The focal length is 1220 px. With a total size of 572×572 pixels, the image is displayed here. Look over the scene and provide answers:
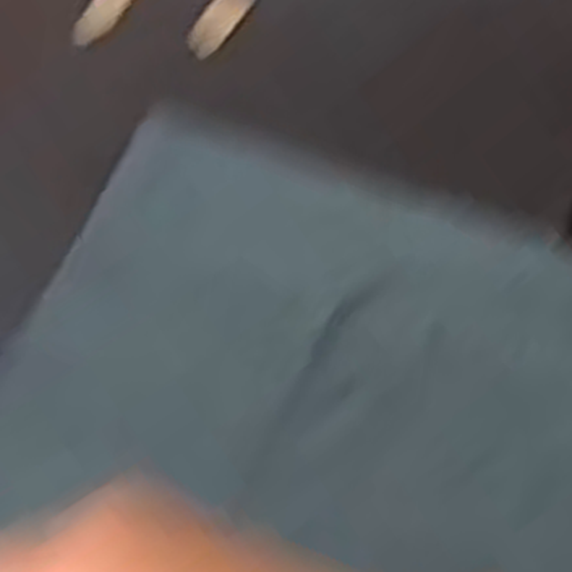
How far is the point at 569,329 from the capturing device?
40.0 centimetres

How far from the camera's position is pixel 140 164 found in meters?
0.452

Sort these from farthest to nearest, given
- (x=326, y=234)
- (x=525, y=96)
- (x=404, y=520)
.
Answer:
(x=525, y=96) > (x=326, y=234) > (x=404, y=520)

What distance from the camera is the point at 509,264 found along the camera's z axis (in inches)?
16.20

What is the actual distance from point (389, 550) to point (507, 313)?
8.8 centimetres

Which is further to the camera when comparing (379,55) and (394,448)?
(379,55)

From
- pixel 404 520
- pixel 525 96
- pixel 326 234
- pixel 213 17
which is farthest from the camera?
pixel 525 96

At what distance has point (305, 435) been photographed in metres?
0.401

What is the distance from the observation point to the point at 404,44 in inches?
23.98

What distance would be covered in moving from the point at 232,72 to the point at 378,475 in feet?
0.939

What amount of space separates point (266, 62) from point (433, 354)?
257 millimetres

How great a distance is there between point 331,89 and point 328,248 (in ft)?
0.683

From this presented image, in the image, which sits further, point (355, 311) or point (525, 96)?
point (525, 96)

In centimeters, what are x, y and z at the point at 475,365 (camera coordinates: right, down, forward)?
(6.2, 2.6, 40.2)

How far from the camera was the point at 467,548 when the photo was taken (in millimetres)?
382

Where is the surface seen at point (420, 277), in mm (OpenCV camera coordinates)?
(46, -3, 415)

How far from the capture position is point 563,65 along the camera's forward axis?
0.587 metres

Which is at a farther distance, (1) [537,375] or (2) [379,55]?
(2) [379,55]

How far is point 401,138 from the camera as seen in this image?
0.612 meters

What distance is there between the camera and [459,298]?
0.411 m

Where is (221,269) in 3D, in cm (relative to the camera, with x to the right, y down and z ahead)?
(-2.3, -0.6, 43.3)

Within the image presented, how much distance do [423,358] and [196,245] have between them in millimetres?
93

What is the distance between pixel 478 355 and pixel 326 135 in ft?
0.790
